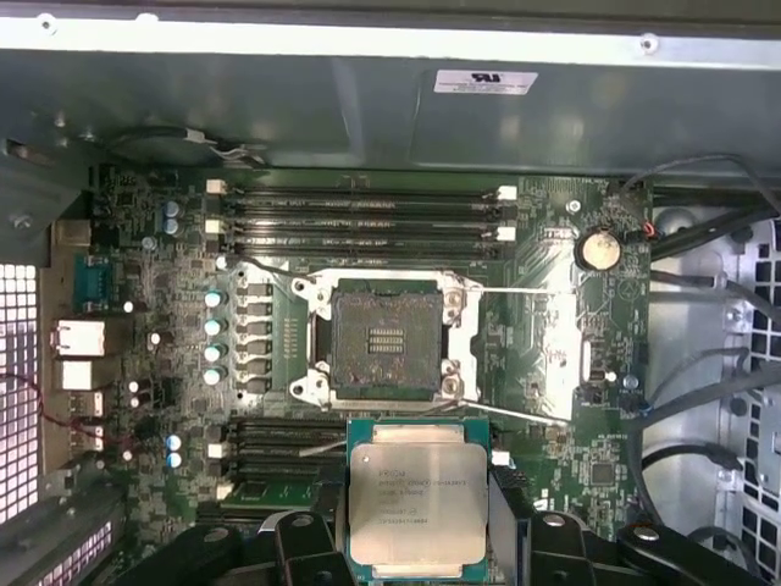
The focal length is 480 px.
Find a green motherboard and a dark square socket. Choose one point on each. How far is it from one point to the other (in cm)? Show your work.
Green motherboard: at (537, 226), depth ~ 26.3 cm
Dark square socket: at (385, 342), depth ~ 26.1 cm
Difference across the image ~ 10.4 cm
Depth difference = 26.3 - 26.1 = 0.2 cm
Total distance = sqrt(difference across the image**2 + depth difference**2) = sqrt(10.4**2 + 0.2**2) = 10.4 cm
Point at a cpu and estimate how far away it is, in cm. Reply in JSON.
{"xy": [417, 506], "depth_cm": 14.5}
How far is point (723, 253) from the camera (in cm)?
28.3
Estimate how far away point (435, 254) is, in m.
0.261
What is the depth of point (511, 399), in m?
0.266
